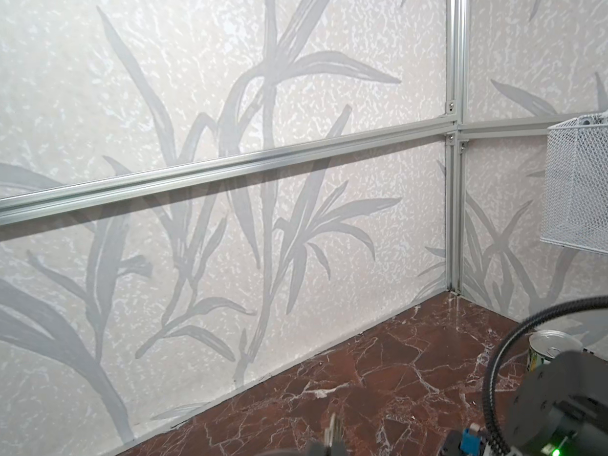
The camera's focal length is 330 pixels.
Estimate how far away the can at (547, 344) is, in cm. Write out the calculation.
Physical size ≈ 8.2 cm
Edge pixels: (527, 353), (571, 335)
Apparent size = √((571 − 527)² + (353 − 335)²) = 48 px
Distance = focal length × physical size ÷ apparent size = 330 × 8.2 ÷ 48 = 56.4 cm
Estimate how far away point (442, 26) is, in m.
0.699
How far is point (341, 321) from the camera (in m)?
0.770
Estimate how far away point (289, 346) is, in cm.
71.4
